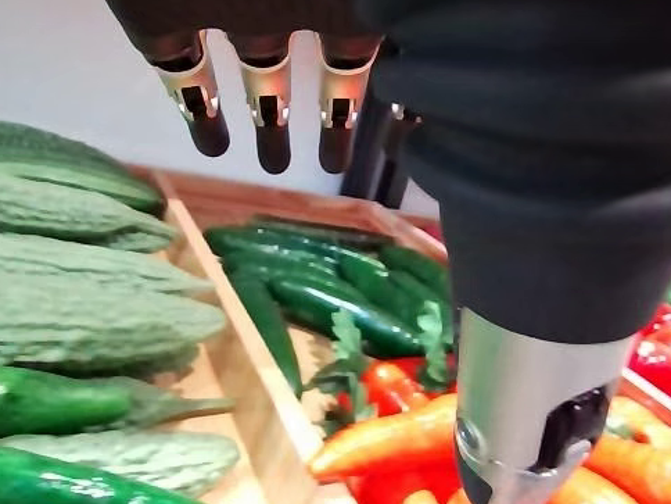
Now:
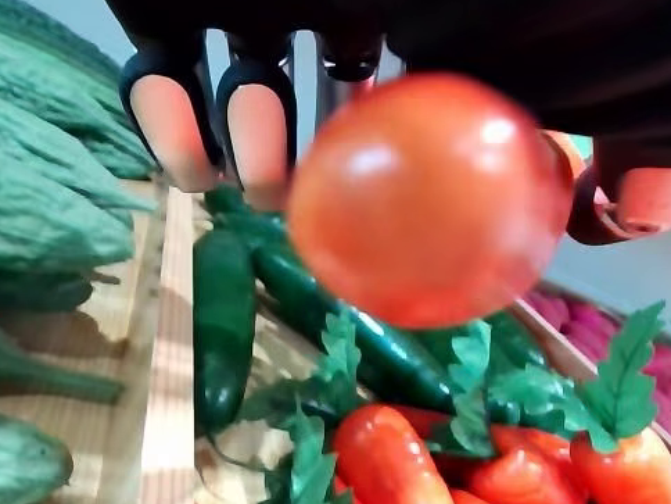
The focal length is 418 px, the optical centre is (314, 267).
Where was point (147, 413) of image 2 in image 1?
[277, 411]
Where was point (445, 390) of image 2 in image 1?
[417, 343]
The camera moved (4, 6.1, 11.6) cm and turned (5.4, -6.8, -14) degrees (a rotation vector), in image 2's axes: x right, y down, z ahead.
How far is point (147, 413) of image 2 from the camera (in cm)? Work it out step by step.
Match in image 1: (277, 411)
Lens distortion: small
Corrected for the turn = (277, 411) rotated by (-5.4, 6.8, 14) degrees = (286, 447)
Shift in x = 286 − 147 = 139 px
Pixels from centre = 286 − 314 = -28 px
Depth = (focal length × move right − pixels from centre × move ahead) / shift = (418 × 4 − (-28) × 11.6) / 139 = (1672 − (-324.8)) / 139 = 1996.8 / 139 = 14.4 cm
